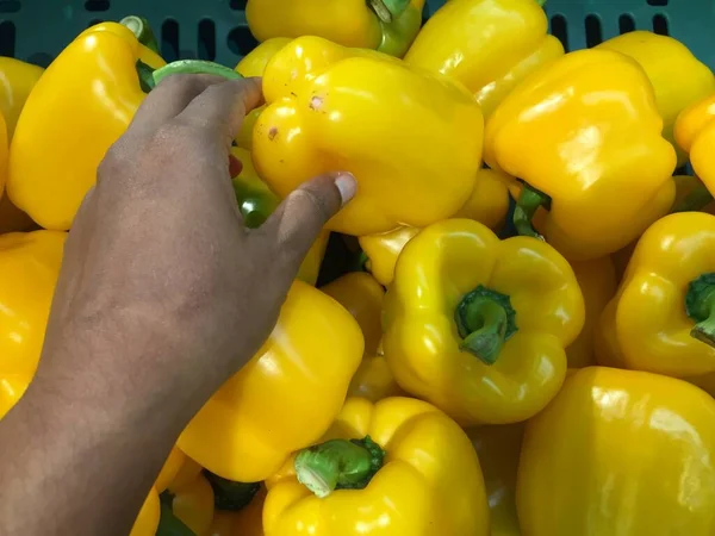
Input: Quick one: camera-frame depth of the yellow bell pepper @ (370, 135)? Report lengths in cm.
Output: 54.0
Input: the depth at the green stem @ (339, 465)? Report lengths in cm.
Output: 52.3
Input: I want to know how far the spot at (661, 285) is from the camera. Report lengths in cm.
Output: 57.2
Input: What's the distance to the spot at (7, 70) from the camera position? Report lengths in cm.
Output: 62.2
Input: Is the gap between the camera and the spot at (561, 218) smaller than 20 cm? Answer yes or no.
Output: no
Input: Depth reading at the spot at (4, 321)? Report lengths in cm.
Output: 53.8
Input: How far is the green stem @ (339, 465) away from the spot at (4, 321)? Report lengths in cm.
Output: 15.3
